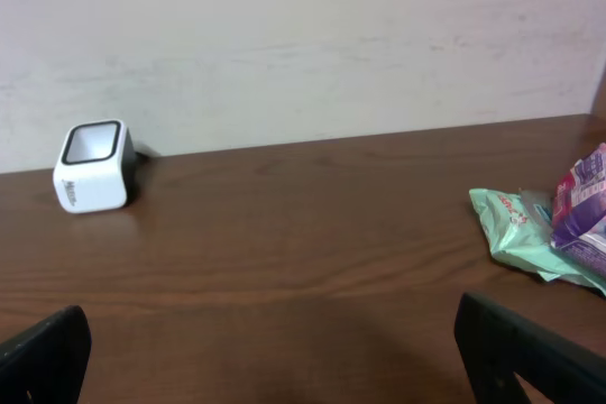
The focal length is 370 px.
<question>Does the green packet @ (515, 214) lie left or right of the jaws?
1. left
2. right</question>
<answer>2.</answer>
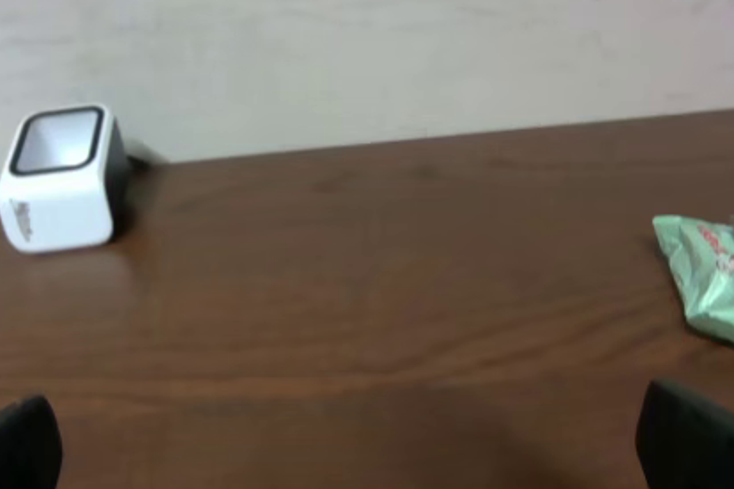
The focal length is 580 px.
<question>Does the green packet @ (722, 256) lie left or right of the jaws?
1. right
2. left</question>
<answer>1.</answer>
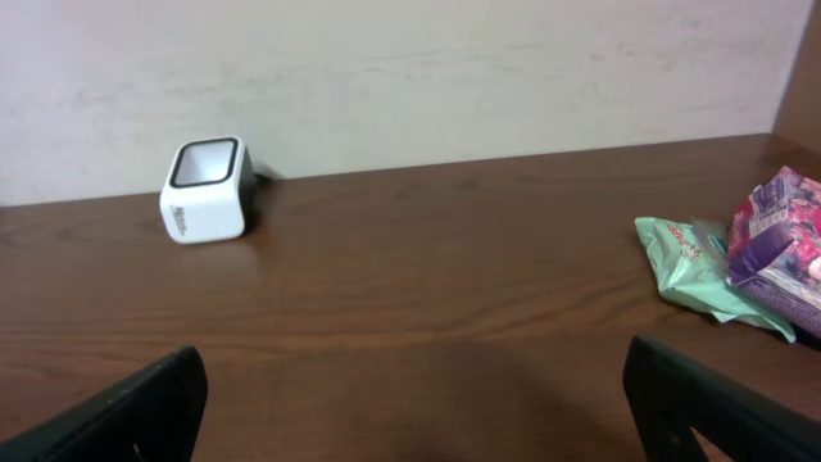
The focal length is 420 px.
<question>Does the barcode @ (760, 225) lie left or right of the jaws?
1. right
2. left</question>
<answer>1.</answer>
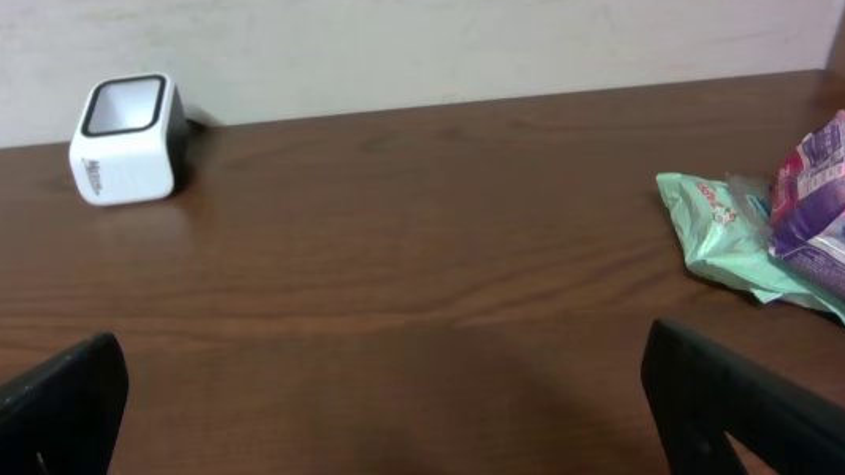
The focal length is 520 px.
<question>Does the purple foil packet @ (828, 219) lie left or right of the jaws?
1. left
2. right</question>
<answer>2.</answer>
